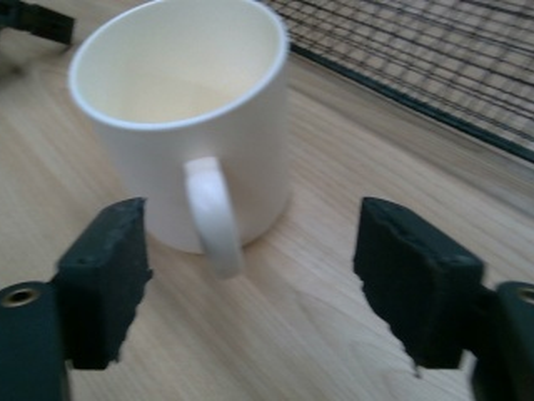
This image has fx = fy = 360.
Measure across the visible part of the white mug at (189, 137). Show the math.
Actual size: about 7.3 cm
Edge pixels: (99, 137), (284, 137)
Apparent size = 284 - 99 = 185 px
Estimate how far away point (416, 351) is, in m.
0.073
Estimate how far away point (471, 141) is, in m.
0.200
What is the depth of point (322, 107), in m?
0.231
